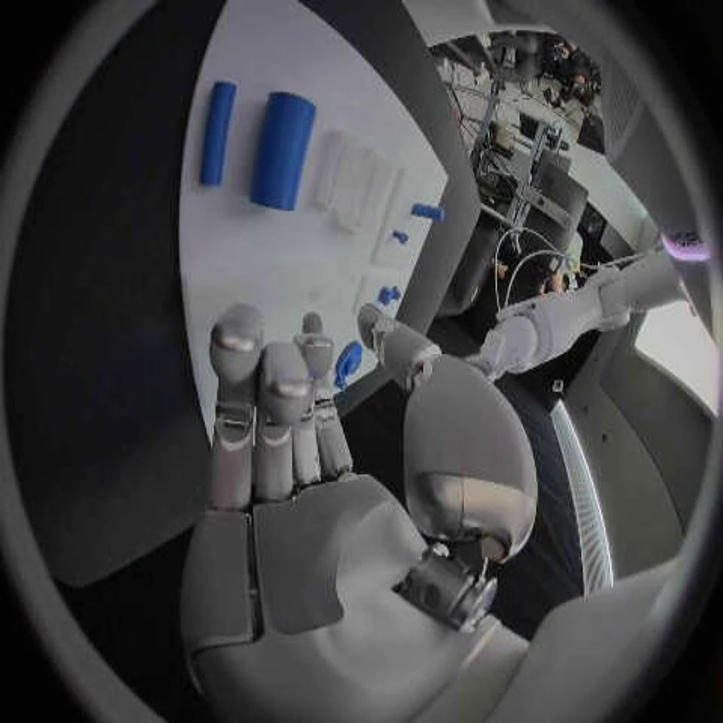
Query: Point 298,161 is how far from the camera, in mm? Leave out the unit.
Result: 98
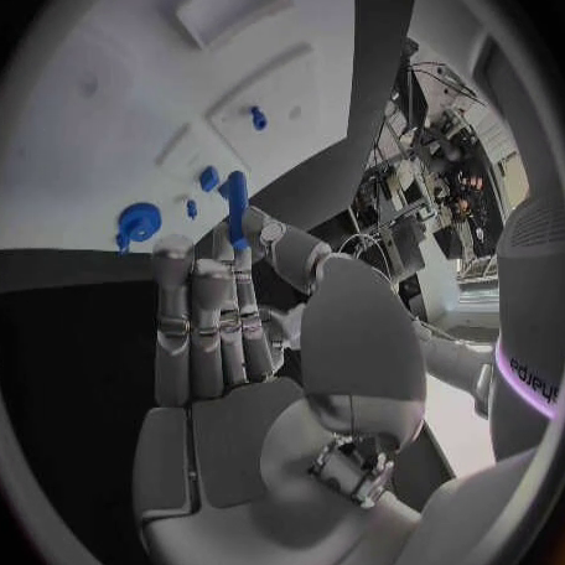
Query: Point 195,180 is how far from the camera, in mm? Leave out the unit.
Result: 184
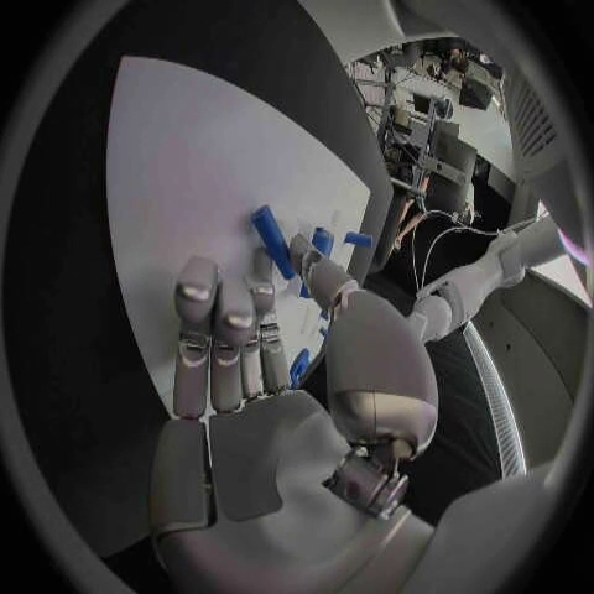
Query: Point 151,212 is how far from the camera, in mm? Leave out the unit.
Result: 61
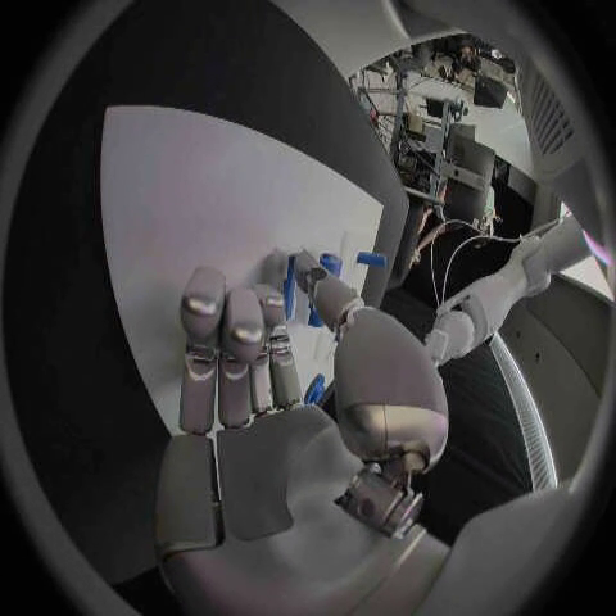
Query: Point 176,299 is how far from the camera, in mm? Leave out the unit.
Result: 86
